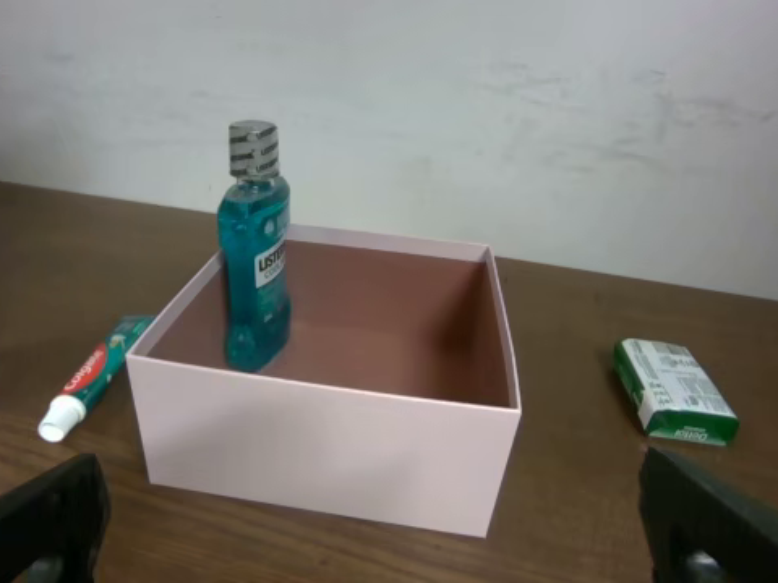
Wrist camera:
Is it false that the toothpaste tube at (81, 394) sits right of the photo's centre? yes
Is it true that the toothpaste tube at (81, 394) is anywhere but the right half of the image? yes
